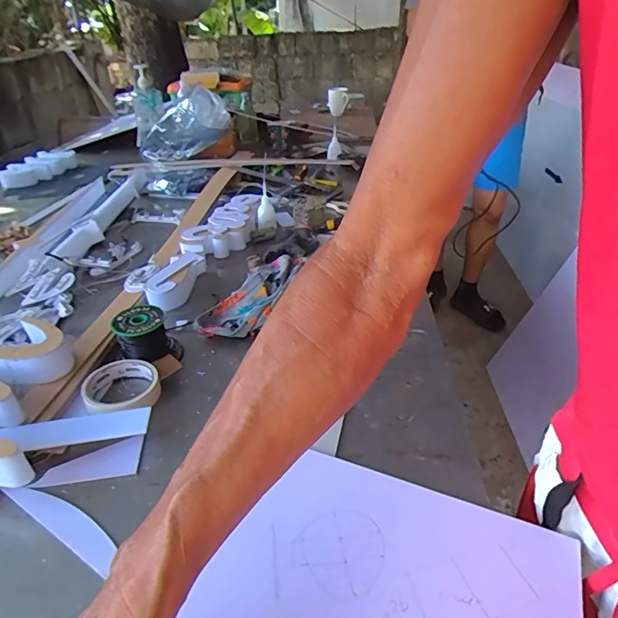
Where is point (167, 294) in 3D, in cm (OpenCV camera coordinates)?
(-22.5, -2.3, 73.8)

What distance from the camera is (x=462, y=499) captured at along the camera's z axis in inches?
17.29

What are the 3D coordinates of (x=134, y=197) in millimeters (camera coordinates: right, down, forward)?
(-460, -294, 1221)

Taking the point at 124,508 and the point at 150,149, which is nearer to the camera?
the point at 124,508

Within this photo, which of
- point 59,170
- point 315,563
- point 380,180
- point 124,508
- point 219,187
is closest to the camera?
point 380,180

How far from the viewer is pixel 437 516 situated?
16.75 inches

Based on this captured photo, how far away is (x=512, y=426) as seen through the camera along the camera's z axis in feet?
4.782

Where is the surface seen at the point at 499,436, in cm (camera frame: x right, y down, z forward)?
(62.2, 41.6, 151.3)

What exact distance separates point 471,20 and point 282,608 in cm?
41.5

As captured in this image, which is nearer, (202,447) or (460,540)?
(202,447)

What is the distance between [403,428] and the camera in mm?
529

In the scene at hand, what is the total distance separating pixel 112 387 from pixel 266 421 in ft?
1.350

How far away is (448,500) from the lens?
0.436 m

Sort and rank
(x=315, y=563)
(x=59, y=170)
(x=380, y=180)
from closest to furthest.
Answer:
(x=380, y=180)
(x=315, y=563)
(x=59, y=170)

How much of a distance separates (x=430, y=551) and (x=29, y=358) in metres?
0.500

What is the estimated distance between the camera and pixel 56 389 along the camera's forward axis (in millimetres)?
581

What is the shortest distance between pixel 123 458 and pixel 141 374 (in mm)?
136

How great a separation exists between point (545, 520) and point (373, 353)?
0.904 ft

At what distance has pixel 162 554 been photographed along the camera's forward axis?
242 millimetres

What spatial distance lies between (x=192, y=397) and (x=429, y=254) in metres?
0.397

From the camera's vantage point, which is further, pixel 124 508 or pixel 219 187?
pixel 219 187

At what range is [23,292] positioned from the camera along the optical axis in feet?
2.593

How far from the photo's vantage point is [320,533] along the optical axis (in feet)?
1.379
